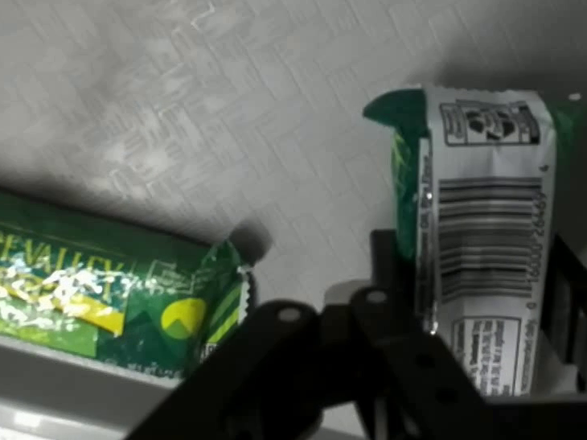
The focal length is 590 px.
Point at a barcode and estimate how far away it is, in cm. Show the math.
Pixel: (492, 208)
Edge pixels: (438, 240), (545, 237)
Apparent span = √((545 - 438)² + (240 - 237)²) = 107 px
Real span ≈ 2.6 cm
Depth = focal length × real span / apparent span = 590 × 2.6 / 107 = 14.3 cm
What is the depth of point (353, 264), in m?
0.19
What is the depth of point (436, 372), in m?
0.09
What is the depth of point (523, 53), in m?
0.17
